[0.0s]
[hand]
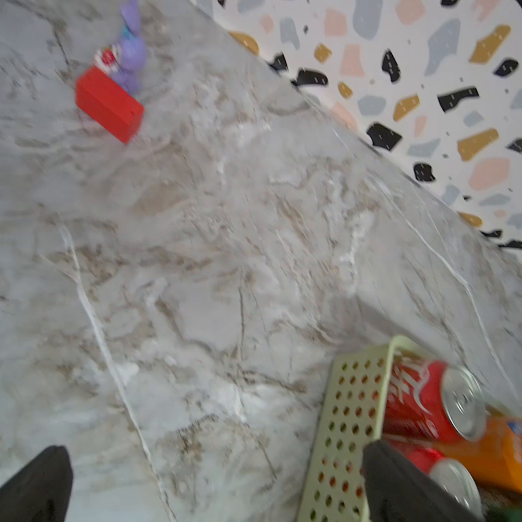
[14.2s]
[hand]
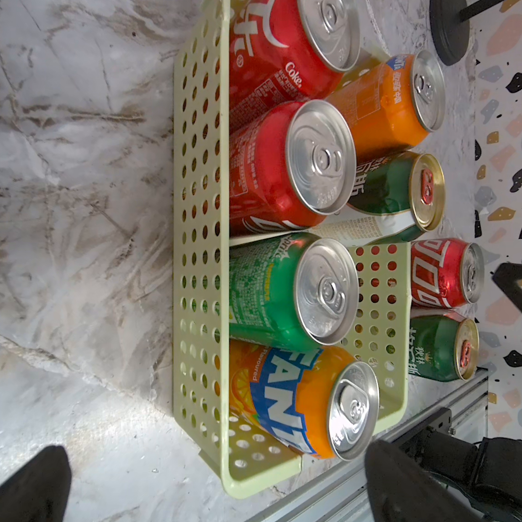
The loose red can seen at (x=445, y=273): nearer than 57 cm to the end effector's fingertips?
Yes.
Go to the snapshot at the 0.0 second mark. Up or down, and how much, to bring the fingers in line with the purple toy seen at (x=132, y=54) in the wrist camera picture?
13.8 cm up.
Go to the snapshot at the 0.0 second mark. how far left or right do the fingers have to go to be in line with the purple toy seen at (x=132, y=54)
8.0 cm to the left.
